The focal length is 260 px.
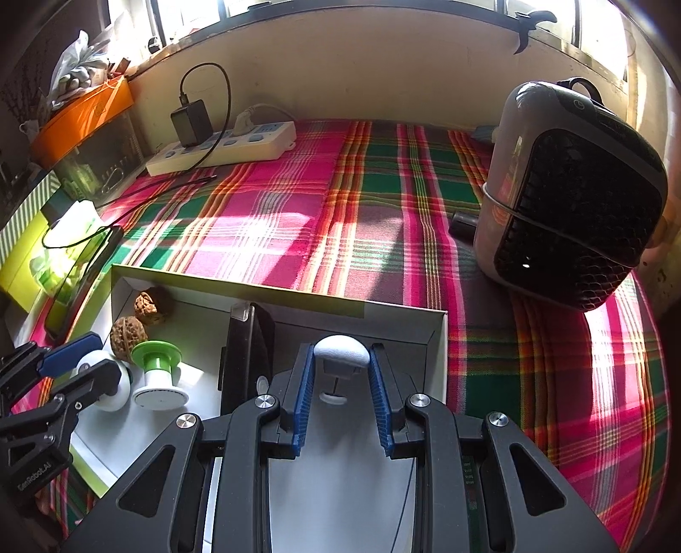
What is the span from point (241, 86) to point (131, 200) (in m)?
0.25

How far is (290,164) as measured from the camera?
27.3 centimetres

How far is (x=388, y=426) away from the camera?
0.234 feet

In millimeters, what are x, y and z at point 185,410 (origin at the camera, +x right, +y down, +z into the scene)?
(-89, 73, 122)

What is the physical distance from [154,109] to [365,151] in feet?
1.47

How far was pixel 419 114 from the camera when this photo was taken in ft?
1.05

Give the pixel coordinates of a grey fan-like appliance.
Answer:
[570, 196]

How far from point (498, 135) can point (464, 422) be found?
137 mm

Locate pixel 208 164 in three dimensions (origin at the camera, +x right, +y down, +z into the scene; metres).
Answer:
(-0.178, -0.165, 0.299)

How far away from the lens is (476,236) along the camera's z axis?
15.2cm

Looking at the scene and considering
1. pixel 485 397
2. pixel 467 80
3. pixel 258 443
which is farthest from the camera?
pixel 467 80

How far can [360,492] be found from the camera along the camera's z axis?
0.09m

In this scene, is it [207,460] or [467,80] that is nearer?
[207,460]

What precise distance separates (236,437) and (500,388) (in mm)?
132

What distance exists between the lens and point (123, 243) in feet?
0.74

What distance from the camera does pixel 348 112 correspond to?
1.121 ft

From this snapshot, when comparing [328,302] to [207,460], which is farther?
[328,302]

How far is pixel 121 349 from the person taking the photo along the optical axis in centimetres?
12.2
